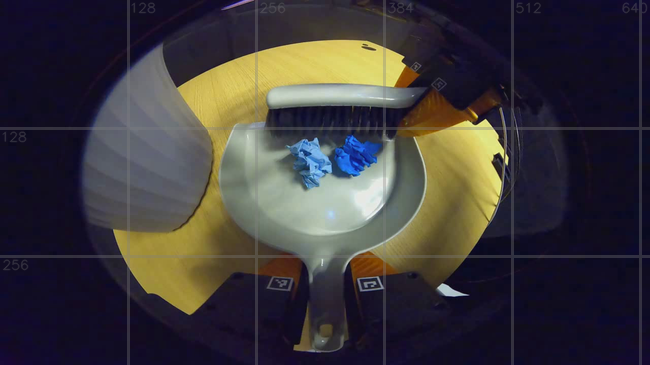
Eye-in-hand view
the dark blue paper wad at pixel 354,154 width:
4 cm
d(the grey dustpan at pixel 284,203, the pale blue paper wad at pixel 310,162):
5 cm
